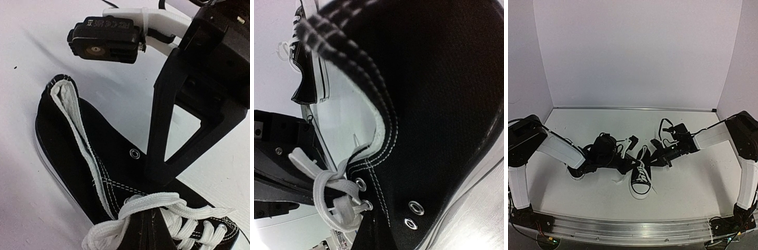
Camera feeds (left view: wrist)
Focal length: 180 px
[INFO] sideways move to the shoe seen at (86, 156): 4.3 cm left
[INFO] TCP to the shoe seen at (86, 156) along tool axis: 3.1 cm
